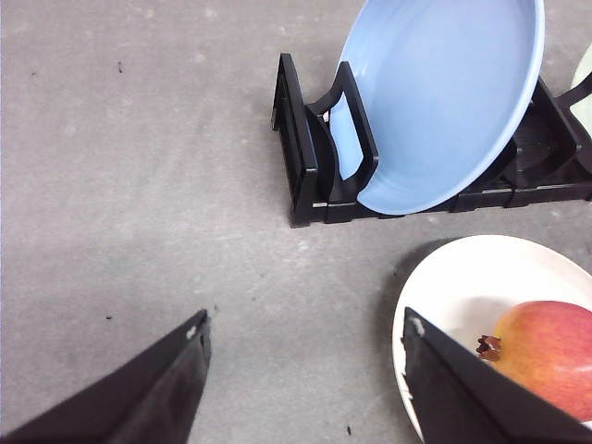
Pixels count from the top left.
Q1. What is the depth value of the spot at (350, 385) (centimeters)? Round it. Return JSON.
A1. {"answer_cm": 30}

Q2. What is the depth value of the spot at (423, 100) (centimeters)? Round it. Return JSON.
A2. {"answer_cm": 33}

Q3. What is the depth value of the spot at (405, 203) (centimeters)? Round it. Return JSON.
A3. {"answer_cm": 31}

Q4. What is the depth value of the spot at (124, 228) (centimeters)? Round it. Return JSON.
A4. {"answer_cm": 33}

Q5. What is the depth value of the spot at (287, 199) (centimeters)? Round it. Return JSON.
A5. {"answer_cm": 37}

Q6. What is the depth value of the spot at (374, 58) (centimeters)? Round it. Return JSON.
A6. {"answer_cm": 38}

